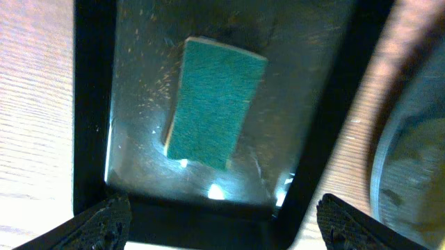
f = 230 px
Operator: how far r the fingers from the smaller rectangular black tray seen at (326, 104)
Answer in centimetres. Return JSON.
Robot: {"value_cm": 13.3}
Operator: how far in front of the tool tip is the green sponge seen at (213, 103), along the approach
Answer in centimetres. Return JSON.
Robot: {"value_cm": 7.9}
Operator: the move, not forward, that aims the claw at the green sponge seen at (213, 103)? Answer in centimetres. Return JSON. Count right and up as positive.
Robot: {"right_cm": -0.7, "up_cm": 1.7}
